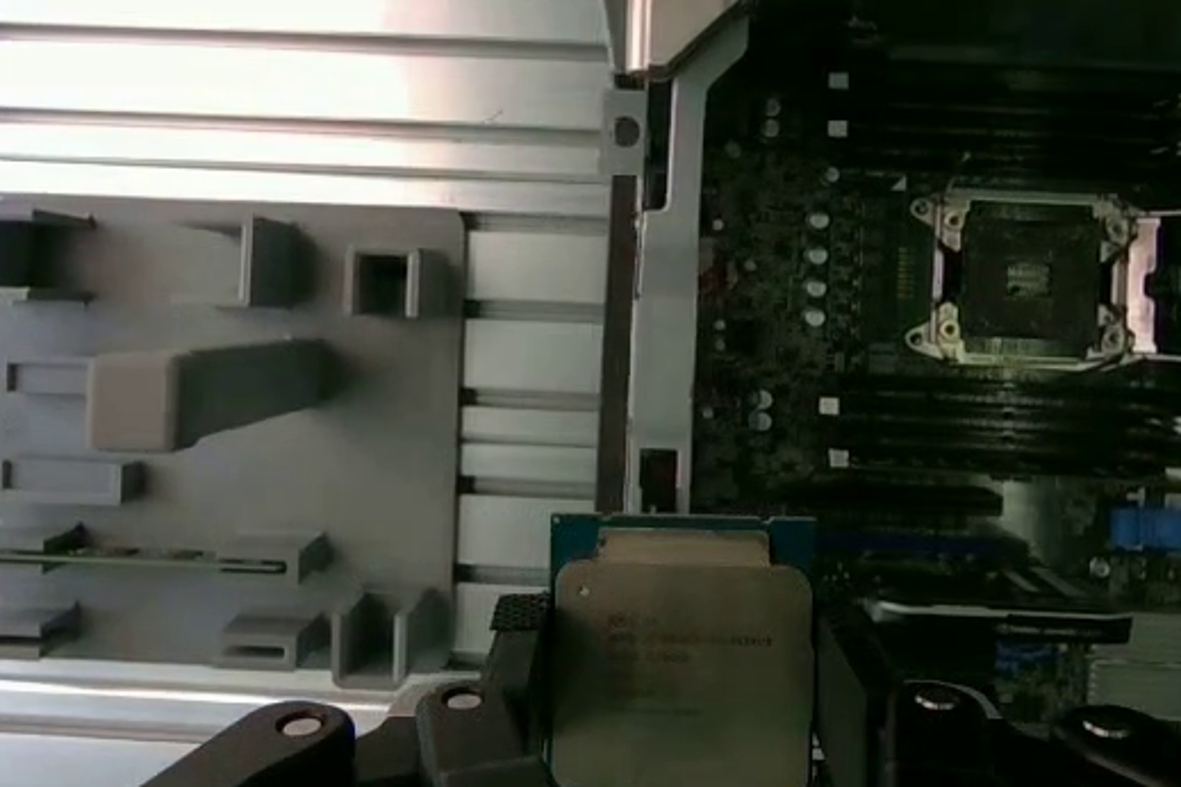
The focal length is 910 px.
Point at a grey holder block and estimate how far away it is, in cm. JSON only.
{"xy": [162, 401], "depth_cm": 26.4}
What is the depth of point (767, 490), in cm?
38.3
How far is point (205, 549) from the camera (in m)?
0.402
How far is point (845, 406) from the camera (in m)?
0.380
